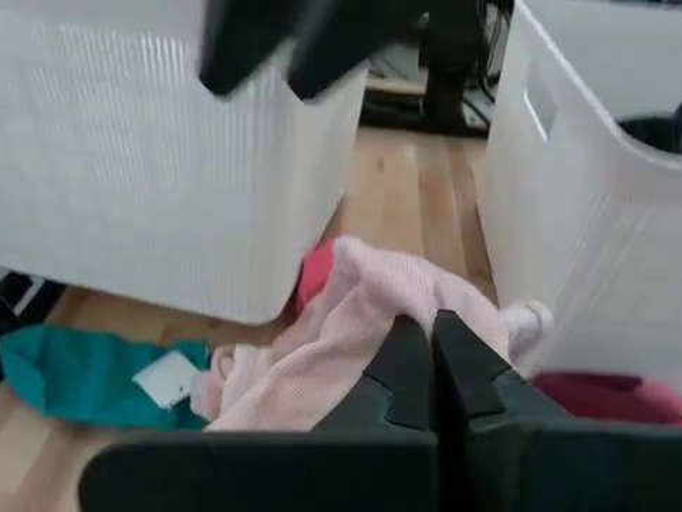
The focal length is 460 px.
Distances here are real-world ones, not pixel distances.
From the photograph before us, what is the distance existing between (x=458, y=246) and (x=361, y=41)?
0.38m

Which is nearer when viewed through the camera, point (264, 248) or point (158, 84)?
point (158, 84)

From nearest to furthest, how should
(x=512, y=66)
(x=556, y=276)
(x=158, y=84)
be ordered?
1. (x=158, y=84)
2. (x=556, y=276)
3. (x=512, y=66)

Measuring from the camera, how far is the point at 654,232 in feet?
0.76

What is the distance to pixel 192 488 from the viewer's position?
0.04 metres

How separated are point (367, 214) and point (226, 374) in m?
0.27

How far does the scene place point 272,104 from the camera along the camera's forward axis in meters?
0.23

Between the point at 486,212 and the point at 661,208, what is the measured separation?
0.873 feet

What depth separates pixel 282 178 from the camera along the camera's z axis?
0.26 m

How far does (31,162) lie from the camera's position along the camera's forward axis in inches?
11.41

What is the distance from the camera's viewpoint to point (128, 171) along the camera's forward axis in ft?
0.91

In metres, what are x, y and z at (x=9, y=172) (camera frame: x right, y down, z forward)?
(-0.208, -0.052, 0.299)

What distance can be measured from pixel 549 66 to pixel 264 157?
0.21 meters

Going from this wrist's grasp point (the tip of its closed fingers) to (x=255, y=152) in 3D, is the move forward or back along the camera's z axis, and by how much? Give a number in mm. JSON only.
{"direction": "forward", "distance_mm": 142}

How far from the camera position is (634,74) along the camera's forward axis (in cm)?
44.9

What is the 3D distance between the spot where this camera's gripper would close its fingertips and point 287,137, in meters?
0.17

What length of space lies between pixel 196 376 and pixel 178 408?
0.03m

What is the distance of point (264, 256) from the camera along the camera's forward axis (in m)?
0.30

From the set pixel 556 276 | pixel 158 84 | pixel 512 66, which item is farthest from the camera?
pixel 512 66

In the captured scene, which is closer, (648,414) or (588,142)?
(588,142)

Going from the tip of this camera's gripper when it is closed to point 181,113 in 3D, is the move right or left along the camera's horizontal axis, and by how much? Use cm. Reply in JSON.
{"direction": "left", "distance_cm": 10.0}

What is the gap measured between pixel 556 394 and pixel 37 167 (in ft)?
1.22

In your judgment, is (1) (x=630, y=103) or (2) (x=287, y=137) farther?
(1) (x=630, y=103)

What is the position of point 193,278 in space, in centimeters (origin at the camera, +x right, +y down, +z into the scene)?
(-10.1, 1.5, 32.3)

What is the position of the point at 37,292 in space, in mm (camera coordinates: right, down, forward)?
(-249, 30, 390)

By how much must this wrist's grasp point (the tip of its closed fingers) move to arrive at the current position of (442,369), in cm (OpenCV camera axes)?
(0.1, 0.1, -2.9)

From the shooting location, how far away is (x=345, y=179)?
53.0 centimetres
